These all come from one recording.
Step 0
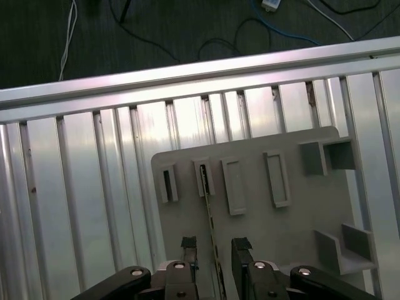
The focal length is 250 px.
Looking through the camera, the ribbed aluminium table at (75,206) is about 265 mm away.
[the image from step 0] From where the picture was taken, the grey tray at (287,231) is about 263 mm away.
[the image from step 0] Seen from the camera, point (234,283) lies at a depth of 259 mm.
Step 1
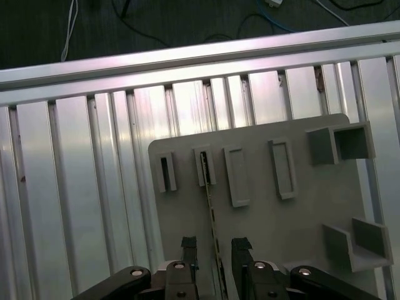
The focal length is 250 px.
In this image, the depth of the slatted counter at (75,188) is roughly 248 mm.
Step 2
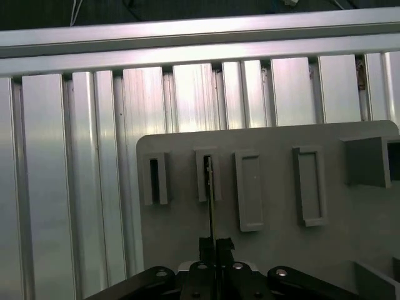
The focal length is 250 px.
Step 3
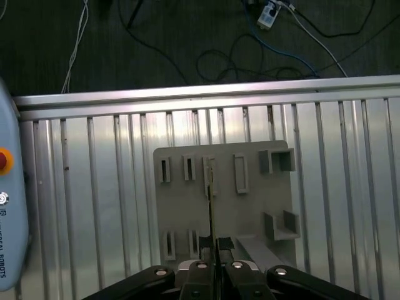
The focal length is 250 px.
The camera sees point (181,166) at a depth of 371 mm.
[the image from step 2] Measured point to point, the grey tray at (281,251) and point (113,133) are 159 mm apart.
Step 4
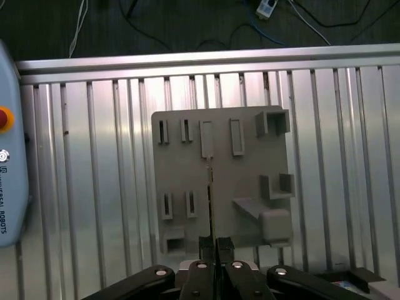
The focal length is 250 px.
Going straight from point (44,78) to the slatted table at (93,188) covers 183 mm.
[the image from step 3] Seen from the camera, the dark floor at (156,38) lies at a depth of 1214 mm.
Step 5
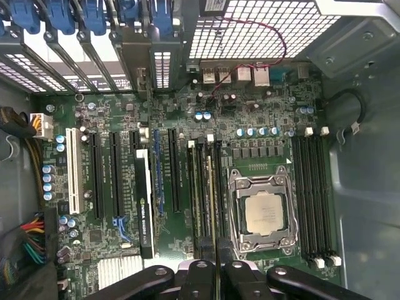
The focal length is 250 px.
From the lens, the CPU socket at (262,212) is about 274 mm away.
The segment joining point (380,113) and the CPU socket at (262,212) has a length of 150 mm.
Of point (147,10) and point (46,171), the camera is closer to point (147,10).
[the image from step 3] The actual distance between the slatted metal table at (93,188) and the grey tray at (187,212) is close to 147 mm.
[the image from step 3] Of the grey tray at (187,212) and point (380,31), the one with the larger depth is point (380,31).
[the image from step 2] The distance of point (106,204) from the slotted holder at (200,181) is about 77 mm.
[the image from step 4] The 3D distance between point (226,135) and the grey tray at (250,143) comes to 39 mm.
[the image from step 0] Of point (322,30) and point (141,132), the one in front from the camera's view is point (141,132).
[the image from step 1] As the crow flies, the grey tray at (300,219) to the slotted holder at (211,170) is 105 mm.
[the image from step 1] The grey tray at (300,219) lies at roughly 246 mm from the camera.
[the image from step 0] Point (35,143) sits 266 mm from the camera.
